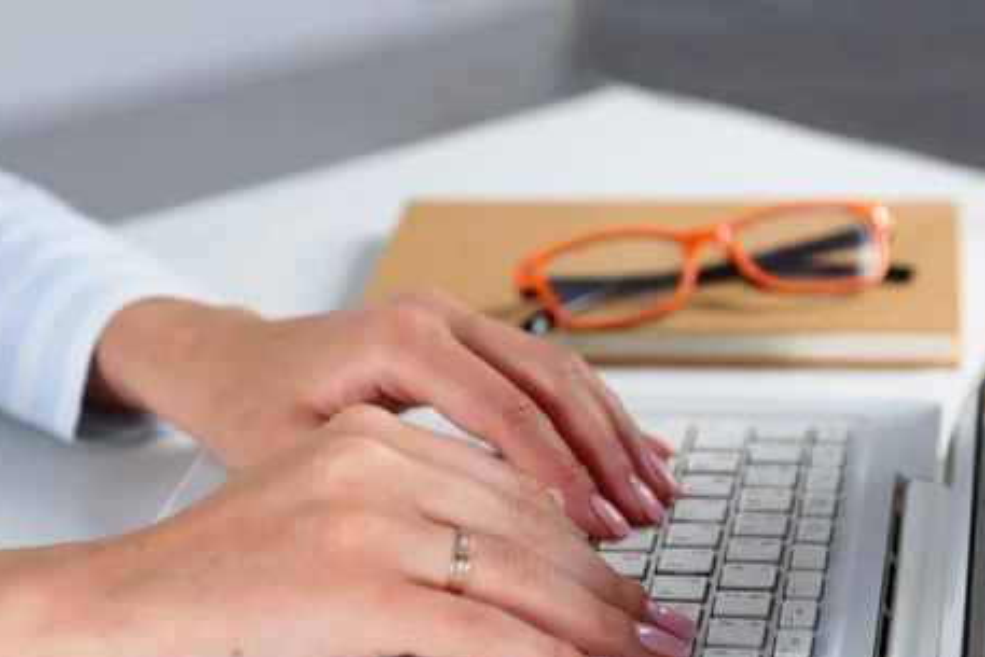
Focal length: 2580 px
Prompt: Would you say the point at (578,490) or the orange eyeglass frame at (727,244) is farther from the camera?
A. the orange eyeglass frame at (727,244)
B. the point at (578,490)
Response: A.

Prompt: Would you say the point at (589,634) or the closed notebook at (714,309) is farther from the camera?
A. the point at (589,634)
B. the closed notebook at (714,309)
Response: B.

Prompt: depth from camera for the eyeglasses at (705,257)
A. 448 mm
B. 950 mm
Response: B.

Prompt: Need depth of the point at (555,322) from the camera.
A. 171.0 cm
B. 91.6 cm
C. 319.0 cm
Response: B.

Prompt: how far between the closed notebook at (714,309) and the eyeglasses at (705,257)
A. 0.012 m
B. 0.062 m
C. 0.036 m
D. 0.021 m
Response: C.

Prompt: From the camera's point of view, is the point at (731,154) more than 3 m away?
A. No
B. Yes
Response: A.

